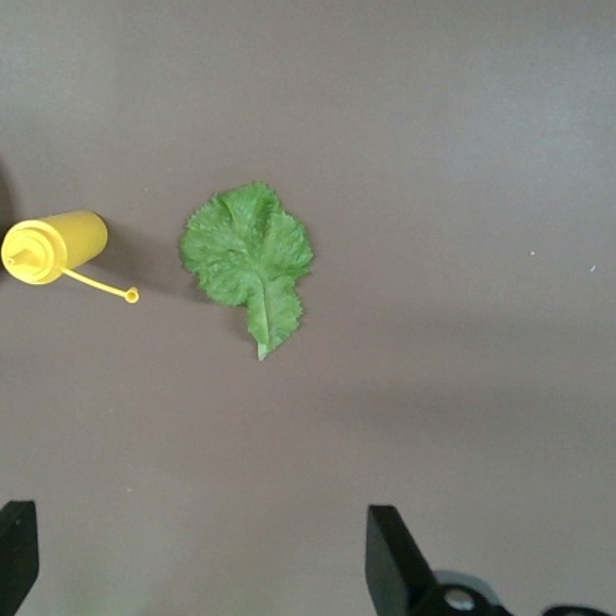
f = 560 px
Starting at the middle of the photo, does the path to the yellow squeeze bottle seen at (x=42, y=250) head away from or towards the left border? towards
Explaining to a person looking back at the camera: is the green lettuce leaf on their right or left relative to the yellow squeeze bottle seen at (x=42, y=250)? left
